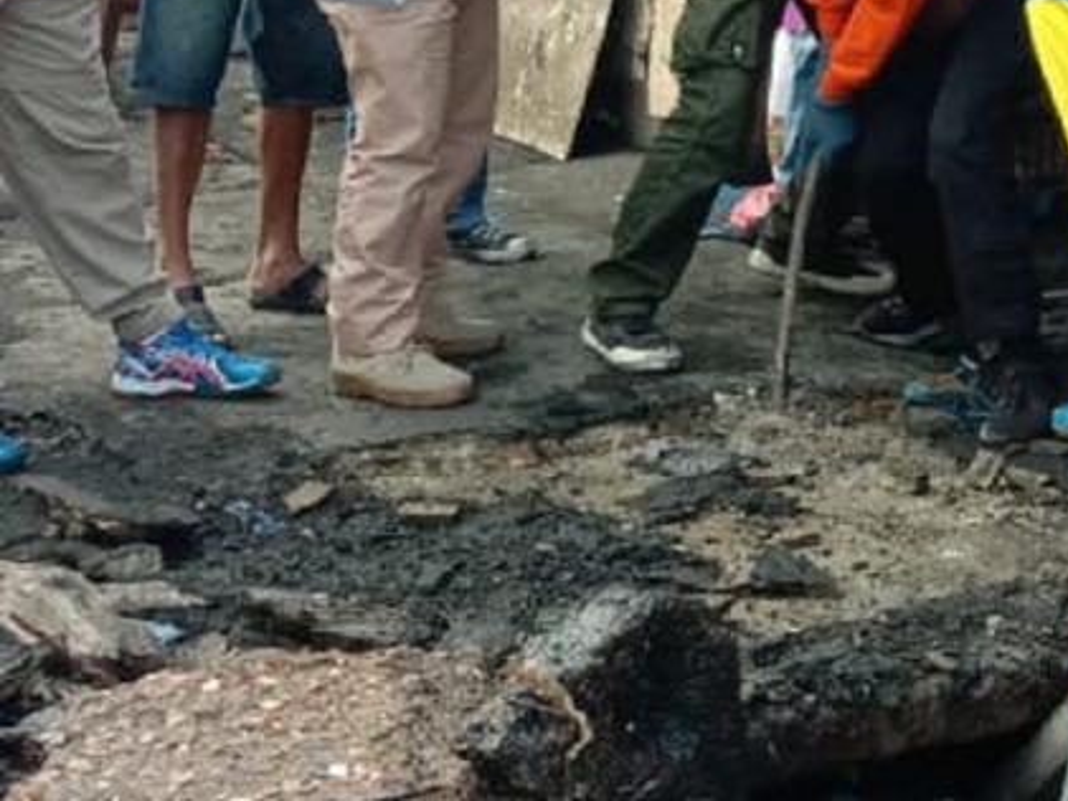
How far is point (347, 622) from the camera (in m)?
4.75
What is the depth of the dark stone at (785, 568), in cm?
519.1
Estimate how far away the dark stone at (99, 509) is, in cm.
536.3
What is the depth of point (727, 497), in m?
5.70
